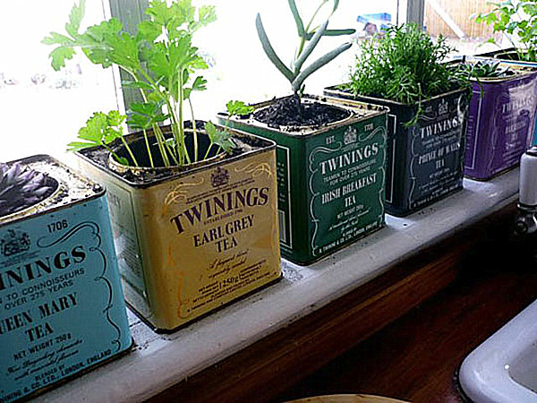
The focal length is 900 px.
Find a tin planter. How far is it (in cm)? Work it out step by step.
Position in the image: (192, 230)
Endpoints: (121, 271), (275, 184)
Span in the image = sqrt((275 - 121)**2 + (271 - 184)**2) = 177 px
Actual span ~ 13.5 cm
Distance = focal length * actual span / span in the image = 900 * 13.5 / 177 = 68.6 cm
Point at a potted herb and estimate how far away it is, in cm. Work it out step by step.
Position in the image: (414, 114)
Endpoints: (395, 28), (432, 201)
Span in the image = sqrt((432 - 395)**2 + (201 - 28)**2) = 177 px
Actual span ~ 16.4 cm
Distance = focal length * actual span / span in the image = 900 * 16.4 / 177 = 83.4 cm
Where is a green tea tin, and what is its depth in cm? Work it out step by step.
Position in the image: (328, 177)
Endpoints: (319, 258), (335, 100)
Span in the image = sqrt((335 - 319)**2 + (258 - 100)**2) = 159 px
Actual span ~ 13.5 cm
Distance = focal length * actual span / span in the image = 900 * 13.5 / 159 = 76.4 cm
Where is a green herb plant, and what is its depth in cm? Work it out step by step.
Position in the image: (404, 66)
Endpoints: (351, 68), (457, 71)
Span in the image = sqrt((457 - 351)**2 + (71 - 68)**2) = 106 px
Actual span ~ 9.8 cm
Distance = focal length * actual span / span in the image = 900 * 9.8 / 106 = 83.2 cm
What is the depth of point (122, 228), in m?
0.687
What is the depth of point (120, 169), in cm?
67.4
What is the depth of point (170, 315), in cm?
69.9
